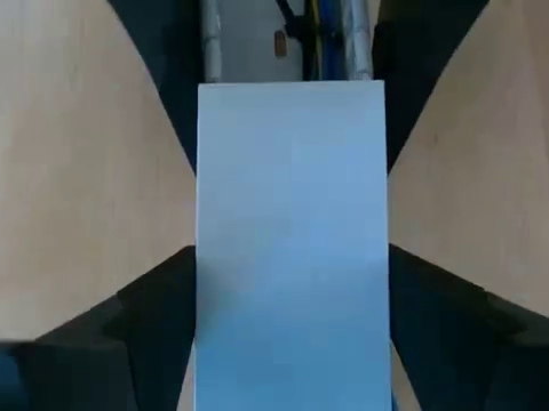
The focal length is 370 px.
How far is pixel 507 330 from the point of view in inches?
2.49

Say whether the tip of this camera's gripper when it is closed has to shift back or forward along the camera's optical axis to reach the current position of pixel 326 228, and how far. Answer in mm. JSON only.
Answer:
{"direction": "back", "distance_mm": 22}

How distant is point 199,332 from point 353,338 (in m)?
0.035

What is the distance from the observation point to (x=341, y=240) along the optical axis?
0.287 feet

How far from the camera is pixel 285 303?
0.279 feet

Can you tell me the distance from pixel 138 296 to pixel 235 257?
0.078 ft

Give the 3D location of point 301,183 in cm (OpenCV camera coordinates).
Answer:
(0.6, -0.5, 8.9)

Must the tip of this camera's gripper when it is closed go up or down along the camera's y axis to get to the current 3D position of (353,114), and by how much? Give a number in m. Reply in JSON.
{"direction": "up", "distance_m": 0.041}

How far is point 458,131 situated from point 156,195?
0.115 metres

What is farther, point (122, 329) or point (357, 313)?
point (357, 313)

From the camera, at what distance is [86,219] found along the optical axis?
14.1 cm

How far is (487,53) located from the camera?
5.68 inches

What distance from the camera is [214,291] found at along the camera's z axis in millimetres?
85

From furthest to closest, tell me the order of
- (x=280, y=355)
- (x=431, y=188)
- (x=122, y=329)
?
(x=431, y=188) → (x=280, y=355) → (x=122, y=329)

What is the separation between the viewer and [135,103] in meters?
0.151

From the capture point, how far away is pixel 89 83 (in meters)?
0.155

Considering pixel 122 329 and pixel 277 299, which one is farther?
pixel 277 299

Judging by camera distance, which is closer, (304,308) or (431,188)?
(304,308)

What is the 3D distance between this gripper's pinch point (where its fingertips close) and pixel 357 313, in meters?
0.028

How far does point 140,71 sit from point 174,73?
0.248 feet

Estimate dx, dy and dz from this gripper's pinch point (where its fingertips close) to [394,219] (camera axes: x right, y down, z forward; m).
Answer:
(0.037, -0.014, 0.024)

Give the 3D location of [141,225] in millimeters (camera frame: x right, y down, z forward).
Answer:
(-51, 8, 139)

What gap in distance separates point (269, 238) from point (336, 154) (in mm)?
26

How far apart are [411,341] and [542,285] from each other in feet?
0.219

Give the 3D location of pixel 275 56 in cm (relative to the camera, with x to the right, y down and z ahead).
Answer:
(0.0, -4.8, 12.1)

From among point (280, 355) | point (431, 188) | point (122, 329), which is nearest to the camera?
point (122, 329)

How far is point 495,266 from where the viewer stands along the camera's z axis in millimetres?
128
